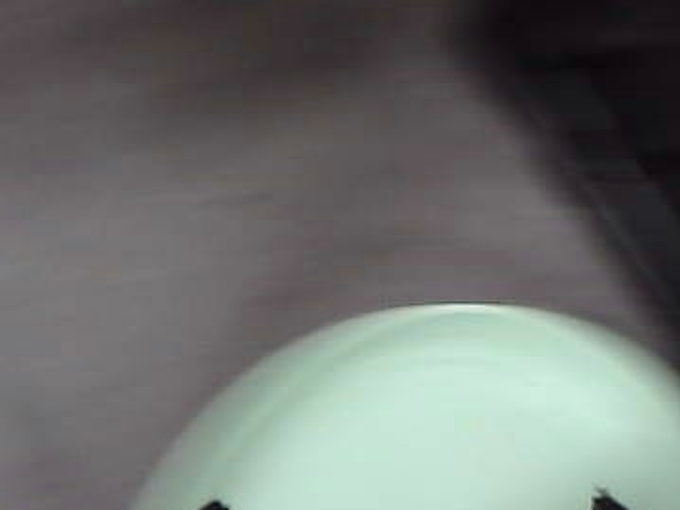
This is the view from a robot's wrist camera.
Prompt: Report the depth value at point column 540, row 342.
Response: 301 millimeters.

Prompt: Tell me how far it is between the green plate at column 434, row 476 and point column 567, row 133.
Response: 146 millimeters.

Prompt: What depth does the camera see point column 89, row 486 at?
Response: 289 millimeters.

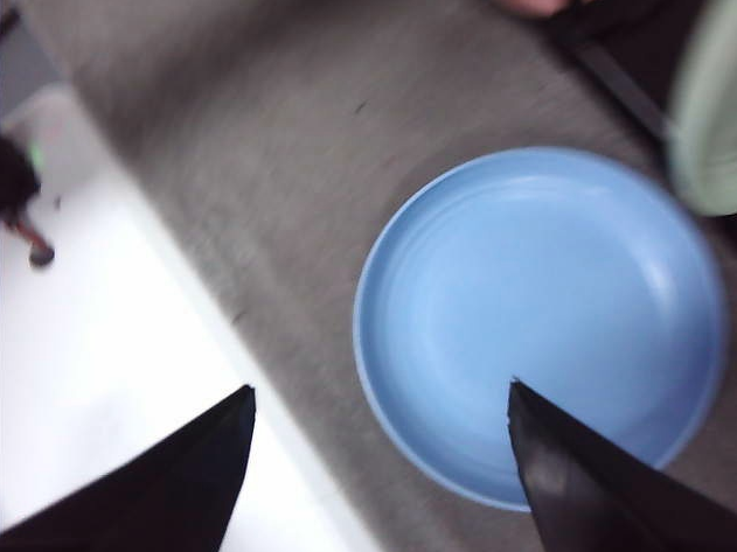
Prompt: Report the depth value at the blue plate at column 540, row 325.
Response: 312 millimeters.

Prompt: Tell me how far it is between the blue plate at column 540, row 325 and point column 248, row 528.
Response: 216 millimeters.

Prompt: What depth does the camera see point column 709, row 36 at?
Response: 201 millimeters.

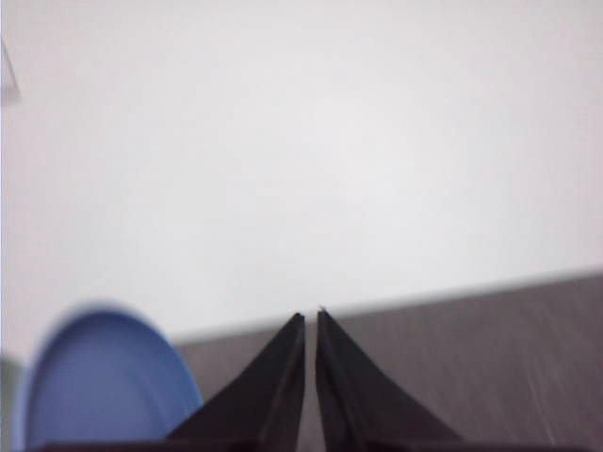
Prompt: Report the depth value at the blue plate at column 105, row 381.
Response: 345 millimeters.

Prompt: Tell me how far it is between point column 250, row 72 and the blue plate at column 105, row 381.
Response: 494 millimeters.

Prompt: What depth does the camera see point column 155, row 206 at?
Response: 745 millimeters.

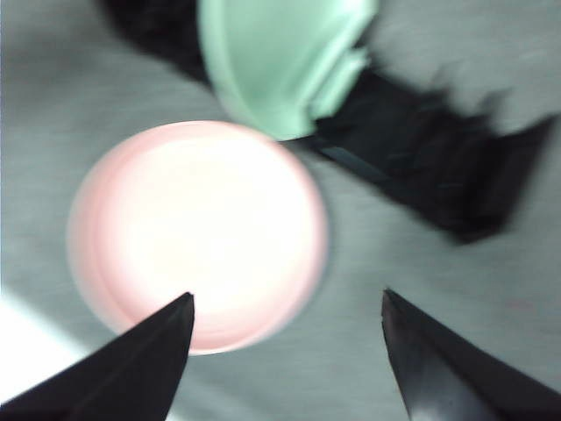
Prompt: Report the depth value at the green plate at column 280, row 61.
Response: 344 millimeters.

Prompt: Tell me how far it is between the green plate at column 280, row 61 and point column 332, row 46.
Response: 71 millimeters.

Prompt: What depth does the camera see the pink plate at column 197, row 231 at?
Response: 368 millimeters.

